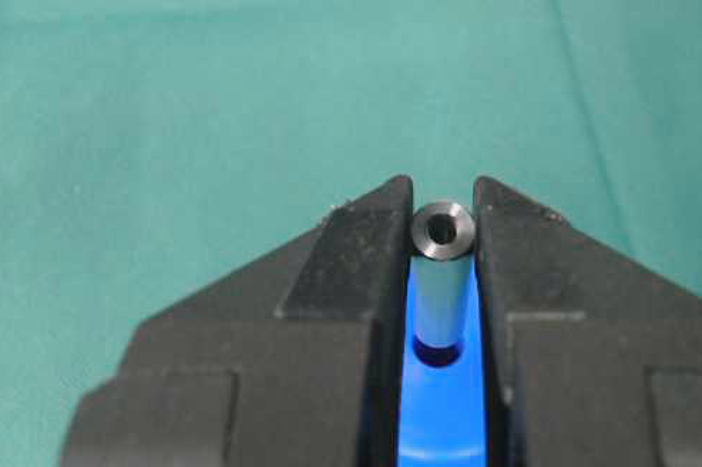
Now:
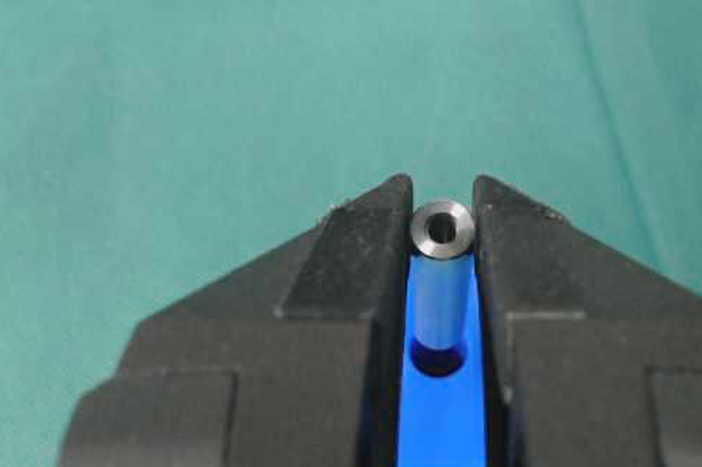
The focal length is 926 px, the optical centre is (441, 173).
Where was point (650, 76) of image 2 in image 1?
[631, 99]
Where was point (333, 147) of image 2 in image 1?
[339, 164]
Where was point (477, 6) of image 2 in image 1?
[472, 35]
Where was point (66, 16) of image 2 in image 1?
[92, 44]
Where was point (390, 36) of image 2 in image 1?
[392, 62]
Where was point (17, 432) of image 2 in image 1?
[50, 422]
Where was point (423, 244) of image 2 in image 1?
moved
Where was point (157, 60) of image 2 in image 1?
[176, 84]
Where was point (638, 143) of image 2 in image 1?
[620, 160]
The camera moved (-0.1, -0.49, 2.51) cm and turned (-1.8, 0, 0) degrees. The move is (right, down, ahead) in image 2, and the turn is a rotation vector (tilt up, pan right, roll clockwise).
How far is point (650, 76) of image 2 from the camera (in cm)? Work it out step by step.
Match in image 1: (631, 99)
Lens distortion: small
With the camera's turn undone = (631, 99) rotated by (1.8, 0, 0) degrees = (632, 70)
Parallax in x = 632 − 650 = -18 px
Pixels from centre = 632 − 441 = 191 px
Depth = (focal length × move right − pixels from centre × move ahead) ÷ parallax = (926 × (-0.1) − 191 × 2.51) ÷ (-18) = (-92.6 − 479.41) ÷ (-18) = -572.01 ÷ (-18) = 31.8 cm
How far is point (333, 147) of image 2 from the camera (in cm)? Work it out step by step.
Match in image 1: (339, 164)
Lens distortion: small
With the camera's turn undone = (339, 164) rotated by (1.8, 0, 0) degrees = (339, 135)
Parallax in y = 135 − 147 = -12 px
Pixels from centre = 135 − 173 = -38 px
Depth = (focal length × move down − pixels from centre × move ahead) ÷ parallax = (926 × (-0.49) − (-38) × 2.51) ÷ (-12) = (-453.74 − (-95.38)) ÷ (-12) = -358.36 ÷ (-12) = 29.9 cm
